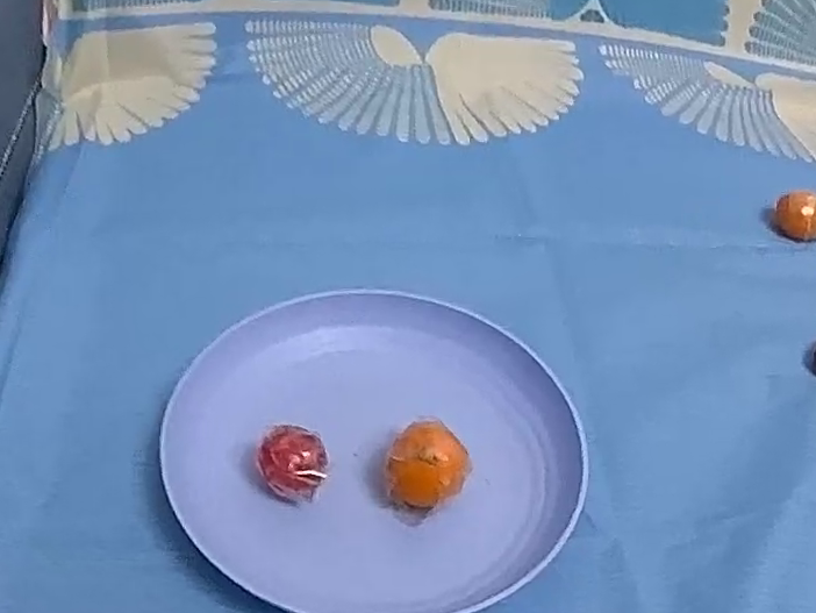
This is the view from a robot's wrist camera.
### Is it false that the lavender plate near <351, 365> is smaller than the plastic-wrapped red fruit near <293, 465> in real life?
yes

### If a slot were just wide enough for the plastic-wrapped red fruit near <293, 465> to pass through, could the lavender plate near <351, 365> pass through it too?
no

